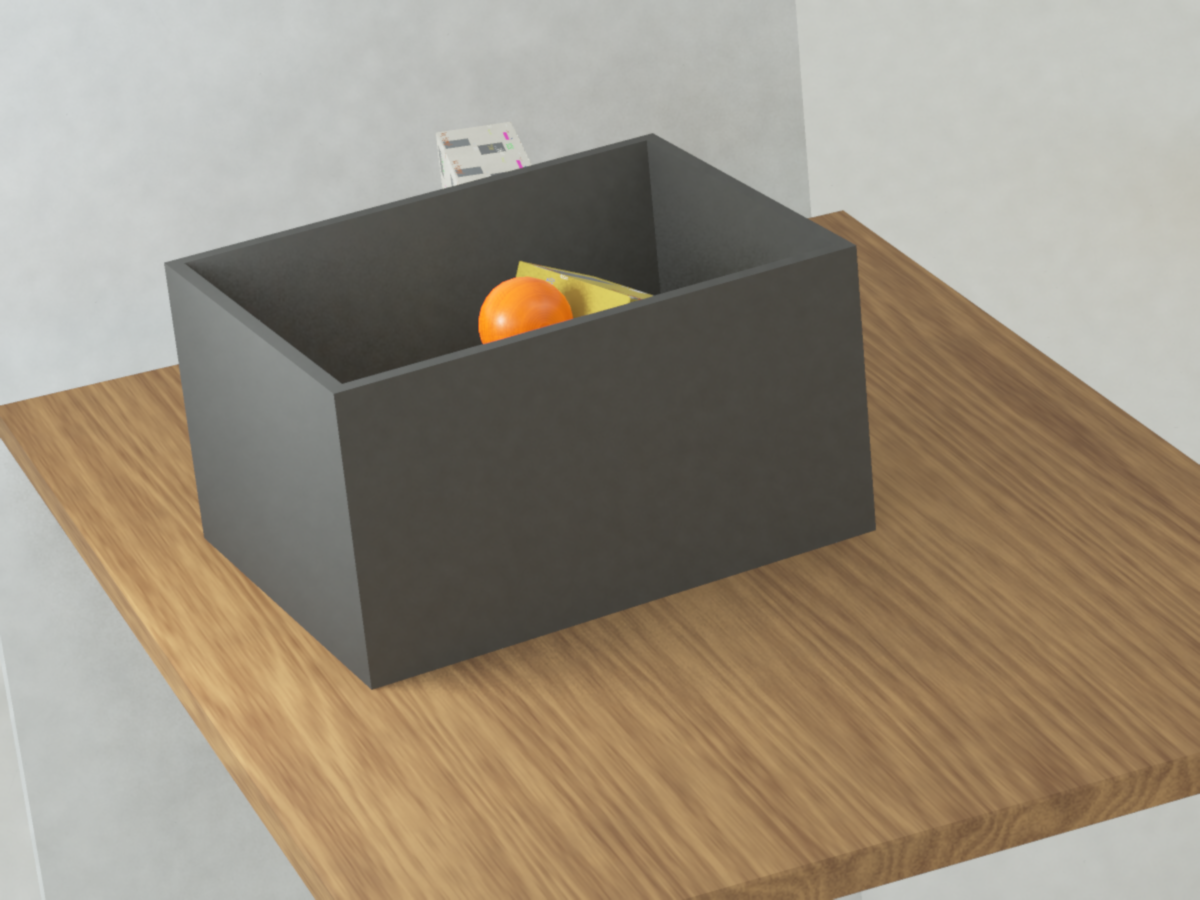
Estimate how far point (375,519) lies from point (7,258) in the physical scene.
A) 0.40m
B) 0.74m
B
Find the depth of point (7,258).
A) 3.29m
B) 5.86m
A
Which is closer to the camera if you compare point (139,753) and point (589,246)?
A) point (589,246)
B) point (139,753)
A
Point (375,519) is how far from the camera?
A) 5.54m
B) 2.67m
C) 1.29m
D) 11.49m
B
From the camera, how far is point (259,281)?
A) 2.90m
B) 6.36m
A
